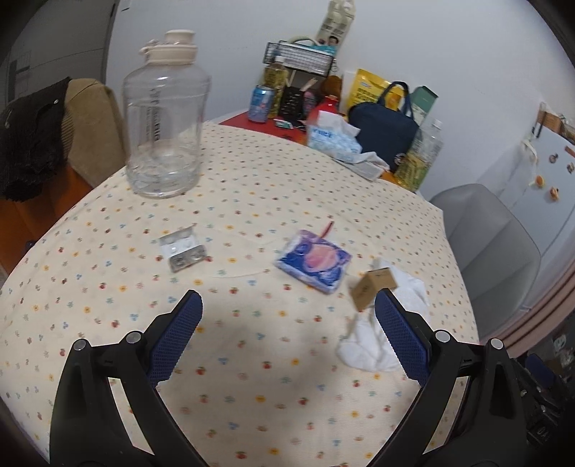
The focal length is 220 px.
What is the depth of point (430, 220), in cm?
47.1
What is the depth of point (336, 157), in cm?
52.9
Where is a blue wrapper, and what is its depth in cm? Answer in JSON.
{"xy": [310, 258], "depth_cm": 23.6}
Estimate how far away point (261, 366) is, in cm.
16.0
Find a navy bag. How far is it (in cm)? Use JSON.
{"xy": [388, 132], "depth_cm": 56.3}
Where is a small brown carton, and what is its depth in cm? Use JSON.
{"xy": [378, 279], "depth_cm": 20.7}
